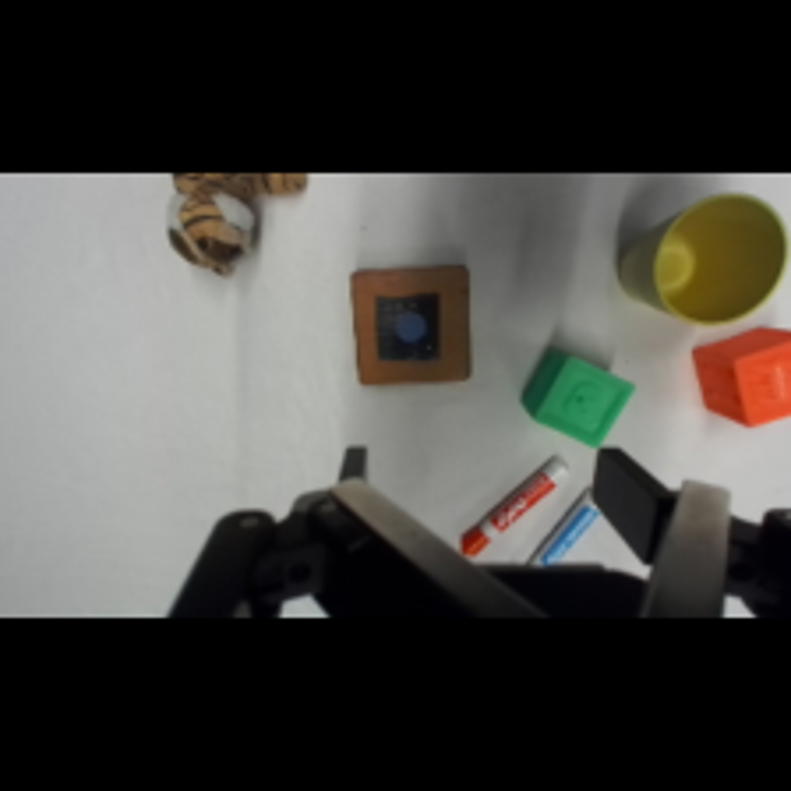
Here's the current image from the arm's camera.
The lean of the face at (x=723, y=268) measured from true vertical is 13°.
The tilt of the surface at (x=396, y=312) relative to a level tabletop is 1°.
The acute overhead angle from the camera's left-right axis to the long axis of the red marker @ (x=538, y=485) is 46°.
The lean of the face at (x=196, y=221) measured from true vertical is 83°.
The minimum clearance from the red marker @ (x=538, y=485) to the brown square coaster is 11cm.
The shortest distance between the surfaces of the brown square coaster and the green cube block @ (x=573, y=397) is 5cm.
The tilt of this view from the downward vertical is 13°.
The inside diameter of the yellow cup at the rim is 8cm.
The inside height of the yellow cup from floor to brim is 8cm.
